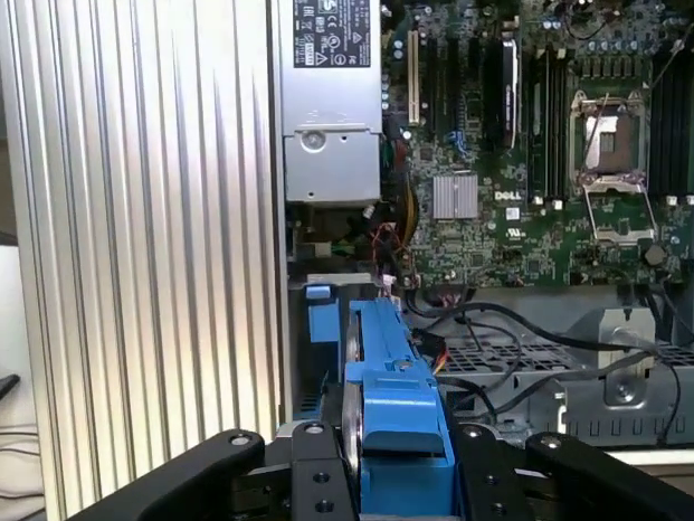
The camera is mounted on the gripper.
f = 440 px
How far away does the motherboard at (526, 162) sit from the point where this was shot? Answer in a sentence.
That's 44.5 cm.

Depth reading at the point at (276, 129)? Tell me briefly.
Approximately 29.4 cm.

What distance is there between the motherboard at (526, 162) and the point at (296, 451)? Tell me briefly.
Close to 42.1 cm.

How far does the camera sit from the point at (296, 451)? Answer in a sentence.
I'd say 9.6 cm.

